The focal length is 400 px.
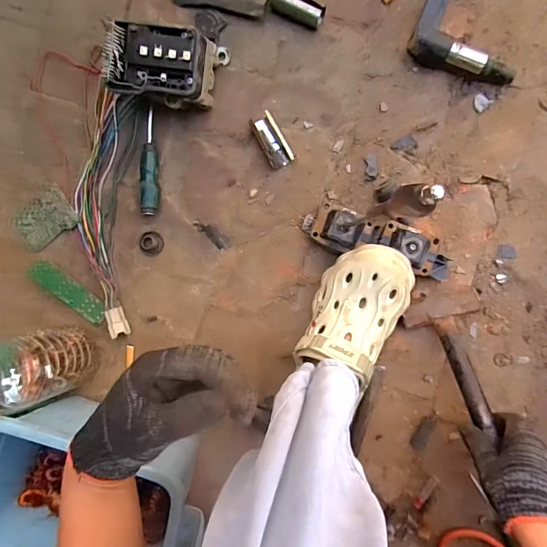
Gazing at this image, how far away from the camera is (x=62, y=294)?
60.3 centimetres

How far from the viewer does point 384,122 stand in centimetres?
55.8

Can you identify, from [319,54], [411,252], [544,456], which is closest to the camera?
[544,456]

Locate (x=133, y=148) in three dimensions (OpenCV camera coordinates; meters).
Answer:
(-0.203, -0.182, 0.587)

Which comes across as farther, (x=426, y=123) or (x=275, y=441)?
(x=426, y=123)

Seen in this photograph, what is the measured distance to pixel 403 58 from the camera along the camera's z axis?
21.53 inches

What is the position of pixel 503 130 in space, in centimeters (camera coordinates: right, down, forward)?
(30.9, -19.2, 54.1)

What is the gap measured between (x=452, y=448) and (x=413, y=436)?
0.05 m

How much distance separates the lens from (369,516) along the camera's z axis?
286 millimetres

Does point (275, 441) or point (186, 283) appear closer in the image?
point (275, 441)

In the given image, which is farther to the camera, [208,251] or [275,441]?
[208,251]

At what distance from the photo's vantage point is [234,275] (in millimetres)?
589

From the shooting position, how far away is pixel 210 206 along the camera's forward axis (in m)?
0.59

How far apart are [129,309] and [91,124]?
0.28 m

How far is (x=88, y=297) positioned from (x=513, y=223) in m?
0.62

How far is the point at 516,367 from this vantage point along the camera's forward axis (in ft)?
1.83

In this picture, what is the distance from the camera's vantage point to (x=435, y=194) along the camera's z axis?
30.0 centimetres

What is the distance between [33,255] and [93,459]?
1.441 ft

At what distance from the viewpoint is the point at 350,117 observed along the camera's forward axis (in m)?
0.56

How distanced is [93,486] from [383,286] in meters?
0.35

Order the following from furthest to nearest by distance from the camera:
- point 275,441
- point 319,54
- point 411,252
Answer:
point 319,54, point 411,252, point 275,441

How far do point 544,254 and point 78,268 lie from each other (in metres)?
0.67

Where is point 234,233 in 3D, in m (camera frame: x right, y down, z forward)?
(-0.057, -0.058, 0.590)
